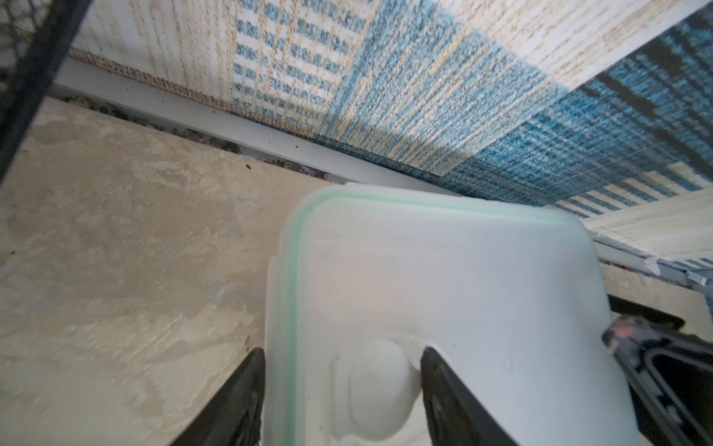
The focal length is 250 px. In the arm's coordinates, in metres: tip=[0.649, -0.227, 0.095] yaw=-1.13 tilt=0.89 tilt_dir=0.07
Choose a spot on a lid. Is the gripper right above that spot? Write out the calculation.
Lid: pixel (513, 281)
Going straight down, the gripper lands at: (299, 340)
Offset right in the image ≈ 0.098 m
Offset up in the image ≈ 0.030 m
Image right, in the arm's axes = (cos(yaw), sin(yaw)) = (cos(-1.13), sin(-1.13)) = (0.427, -0.904)
Image up, in the arm's axes = (-sin(yaw), cos(yaw)) = (0.904, 0.427)
Move = offset right * image right + offset up * image up = 0.098 * (0.427, -0.904) + 0.030 * (0.904, 0.427) = (0.069, -0.076) m
Target = tip + move = (0.649, -0.227) + (0.069, -0.076) = (0.718, -0.303) m
Distance to move = sqrt(0.069^2 + (-0.076)^2) = 0.103 m
Lined up (within 0.02 m)? 0.103 >= 0.02, so no
